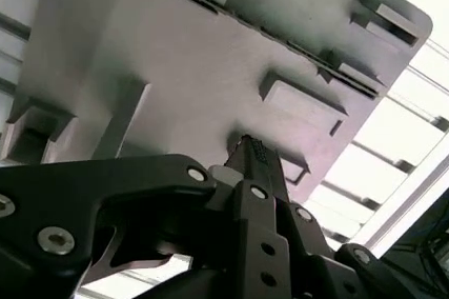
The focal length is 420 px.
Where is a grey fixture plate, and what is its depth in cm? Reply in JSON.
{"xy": [159, 72], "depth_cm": 26.2}
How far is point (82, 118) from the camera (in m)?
0.28
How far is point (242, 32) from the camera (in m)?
0.25
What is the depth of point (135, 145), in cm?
28.9
